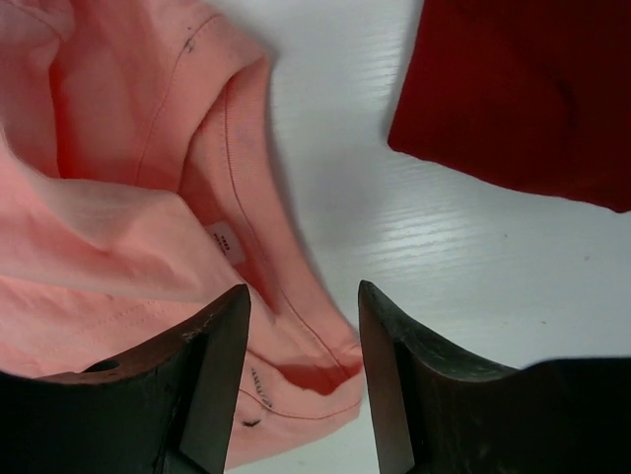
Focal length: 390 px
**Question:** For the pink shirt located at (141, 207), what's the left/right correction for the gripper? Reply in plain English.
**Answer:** Measured left/right from the fingertips, the pink shirt sits 67 mm left.

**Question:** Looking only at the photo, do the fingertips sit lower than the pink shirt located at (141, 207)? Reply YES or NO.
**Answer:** YES.

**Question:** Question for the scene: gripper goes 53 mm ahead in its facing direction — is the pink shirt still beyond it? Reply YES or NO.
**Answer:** NO

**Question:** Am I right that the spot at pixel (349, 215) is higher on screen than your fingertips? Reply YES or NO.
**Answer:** YES.

